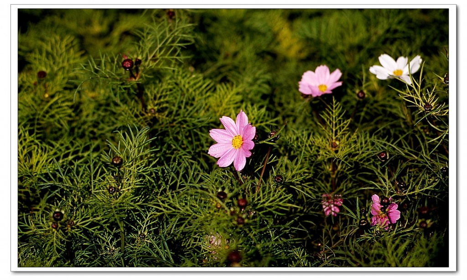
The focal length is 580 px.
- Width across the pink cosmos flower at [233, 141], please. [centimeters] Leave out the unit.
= 7.4
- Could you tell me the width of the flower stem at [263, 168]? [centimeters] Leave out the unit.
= 0.3
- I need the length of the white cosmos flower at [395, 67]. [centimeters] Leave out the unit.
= 6.9
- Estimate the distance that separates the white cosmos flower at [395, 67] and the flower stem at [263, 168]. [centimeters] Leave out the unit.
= 25.4
